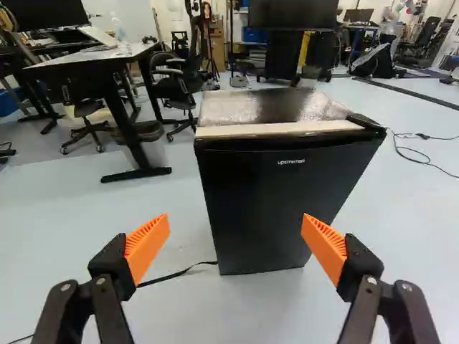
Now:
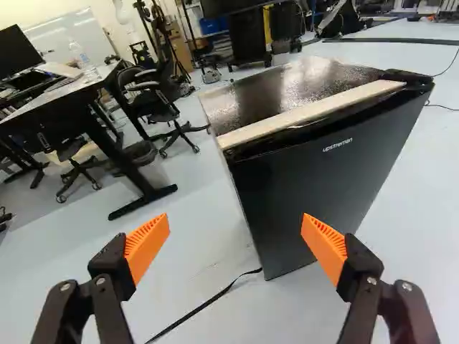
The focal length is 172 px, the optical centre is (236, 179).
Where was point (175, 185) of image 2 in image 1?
[170, 169]
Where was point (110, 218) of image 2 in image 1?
[102, 181]
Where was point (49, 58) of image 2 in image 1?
[94, 22]
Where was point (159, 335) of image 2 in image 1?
hidden
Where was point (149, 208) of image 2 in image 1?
[139, 182]
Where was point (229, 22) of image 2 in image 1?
[269, 37]
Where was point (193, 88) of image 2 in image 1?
[218, 87]
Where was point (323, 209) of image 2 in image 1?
[279, 218]
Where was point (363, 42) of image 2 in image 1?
[389, 89]
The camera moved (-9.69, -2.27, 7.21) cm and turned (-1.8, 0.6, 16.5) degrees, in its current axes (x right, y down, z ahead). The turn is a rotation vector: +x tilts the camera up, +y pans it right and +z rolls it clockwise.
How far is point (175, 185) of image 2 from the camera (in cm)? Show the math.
Same point in image 1: (170, 169)
Lens distortion: small
With the camera's turn undone = (170, 169) rotated by (1.8, -0.6, -16.5) degrees = (167, 183)
Parallax in x = 167 - 175 = -8 px, too small to triangulate
Estimated depth ≈ 144.2 cm
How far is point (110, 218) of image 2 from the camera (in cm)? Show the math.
Same point in image 1: (102, 181)
Lens distortion: small
With the camera's turn undone = (102, 181) rotated by (1.8, -0.6, -16.5) degrees = (105, 214)
Parallax in x = 105 - 110 = -5 px, too small to triangulate
Estimated depth ≈ 136.6 cm
